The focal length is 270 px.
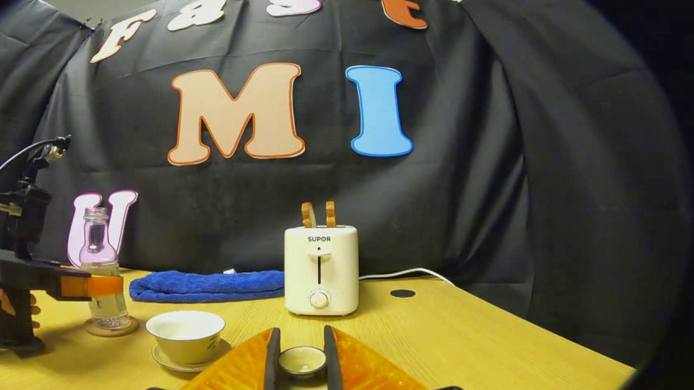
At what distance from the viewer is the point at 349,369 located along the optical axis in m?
0.089

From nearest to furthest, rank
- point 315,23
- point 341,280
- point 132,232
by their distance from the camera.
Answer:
point 341,280 → point 132,232 → point 315,23

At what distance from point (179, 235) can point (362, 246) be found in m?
0.521

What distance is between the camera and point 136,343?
204 mm

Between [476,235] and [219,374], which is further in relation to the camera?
[476,235]

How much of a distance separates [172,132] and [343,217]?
0.568 metres

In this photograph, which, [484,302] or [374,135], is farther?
[374,135]

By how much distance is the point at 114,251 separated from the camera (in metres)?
0.256

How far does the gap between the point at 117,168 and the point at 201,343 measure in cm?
76.8

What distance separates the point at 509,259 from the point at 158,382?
75.7 cm

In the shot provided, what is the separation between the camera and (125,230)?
59.6 cm

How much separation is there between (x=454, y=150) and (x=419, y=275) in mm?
393

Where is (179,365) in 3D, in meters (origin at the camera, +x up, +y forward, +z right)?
(-0.201, 0.176, -0.169)

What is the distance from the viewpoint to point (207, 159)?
0.640 meters

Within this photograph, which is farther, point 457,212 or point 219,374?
point 457,212

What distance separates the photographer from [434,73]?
0.727 metres

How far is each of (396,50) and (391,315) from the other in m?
0.847

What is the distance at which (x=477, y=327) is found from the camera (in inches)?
12.10

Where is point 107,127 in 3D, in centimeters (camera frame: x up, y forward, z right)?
(29.7, 59.5, -80.2)

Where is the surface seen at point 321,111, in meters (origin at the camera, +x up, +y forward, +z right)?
(0.260, 0.683, -0.062)

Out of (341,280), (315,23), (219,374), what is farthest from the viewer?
(315,23)

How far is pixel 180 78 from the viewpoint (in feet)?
2.019

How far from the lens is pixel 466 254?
0.630 metres
